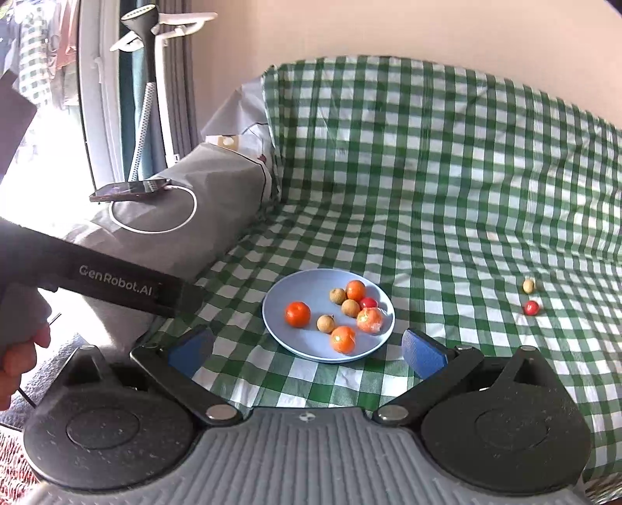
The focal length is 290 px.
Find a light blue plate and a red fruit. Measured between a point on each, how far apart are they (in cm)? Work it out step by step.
Light blue plate: at (279, 303), depth ≈ 43.1 cm
Red fruit: at (531, 308), depth ≈ 41.0 cm
Difference in the image plane ≈ 45.1 cm
Depth difference = 43.1 − 41.0 = 2.1 cm
Total distance = √(difference in the image plane² + depth difference²) = √(45.1² + 2.1²) = 45.1 cm
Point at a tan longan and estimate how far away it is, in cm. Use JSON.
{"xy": [528, 286], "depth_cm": 45.5}
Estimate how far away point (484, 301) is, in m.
0.449
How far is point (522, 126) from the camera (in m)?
0.535
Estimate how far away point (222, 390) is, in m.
0.315
